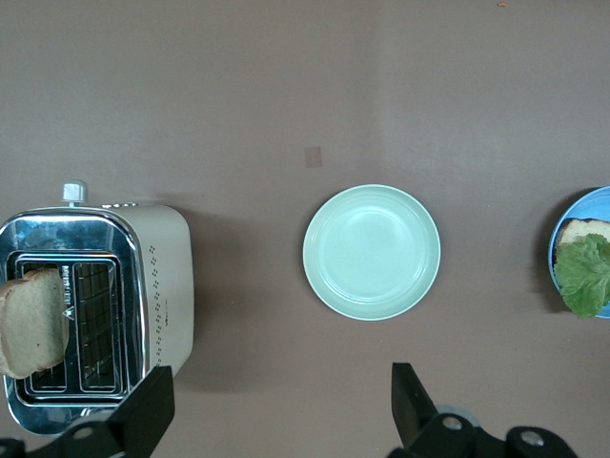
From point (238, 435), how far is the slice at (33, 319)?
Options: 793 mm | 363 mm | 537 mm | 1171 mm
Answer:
363 mm
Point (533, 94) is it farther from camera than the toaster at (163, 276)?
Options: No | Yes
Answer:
Yes
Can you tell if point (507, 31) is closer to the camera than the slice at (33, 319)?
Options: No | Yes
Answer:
No
